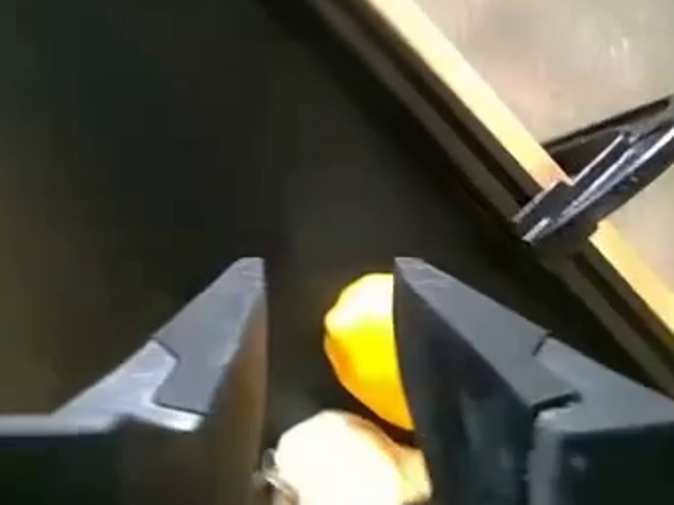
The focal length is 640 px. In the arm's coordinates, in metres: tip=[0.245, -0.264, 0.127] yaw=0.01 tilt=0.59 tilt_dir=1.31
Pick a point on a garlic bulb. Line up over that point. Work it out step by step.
Garlic bulb: at (337, 470)
Where the gripper would land: (244, 299)
Offset right in the picture ≈ 0.026 m
Offset up in the picture ≈ -0.053 m
Picture right, in the arm's axes = (cos(yaw), sin(yaw)) = (cos(0.01), sin(0.01)) = (1.000, 0.010)
Picture up, in the arm's axes = (-sin(yaw), cos(yaw)) = (-0.010, 1.000)
Move = offset right × picture right + offset up × picture up = 0.026 × (1.000, 0.010) + (-0.053) × (-0.010, 1.000) = (0.027, -0.053) m
New position = tip + move = (0.245, -0.264) + (0.027, -0.053) = (0.272, -0.317) m
Distance to move = √(0.027² + (-0.053)²) = 0.059 m
Lined up to begin with (within 0.02 m)? 0.059 ≥ 0.02, so no
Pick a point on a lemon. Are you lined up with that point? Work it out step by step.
Lemon: at (364, 346)
Where the gripper would land: (244, 299)
Offset right in the picture ≈ 0.037 m
Offset up in the picture ≈ -0.015 m
Picture right, in the arm's axes = (cos(yaw), sin(yaw)) = (cos(0.01), sin(0.01)) = (1.000, 0.010)
Picture up, in the arm's axes = (-sin(yaw), cos(yaw)) = (-0.010, 1.000)
Move = offset right × picture right + offset up × picture up = 0.037 × (1.000, 0.010) + (-0.015) × (-0.010, 1.000) = (0.037, -0.015) m
New position = tip + move = (0.245, -0.264) + (0.037, -0.015) = (0.282, -0.279) m
Distance to move = √(0.037² + (-0.015)²) = 0.040 m
Lined up (within 0.02 m)? 0.040 ≥ 0.02, so no
